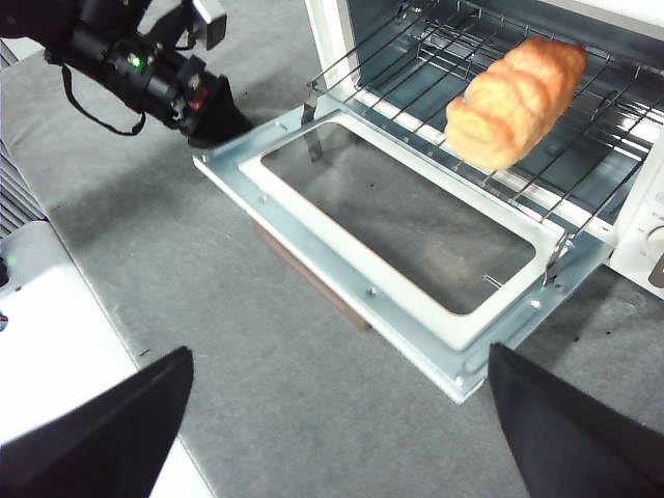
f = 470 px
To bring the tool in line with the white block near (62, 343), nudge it left.
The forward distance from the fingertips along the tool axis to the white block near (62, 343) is 24cm.
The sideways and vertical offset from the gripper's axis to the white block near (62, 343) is 24cm to the left and 15cm down.
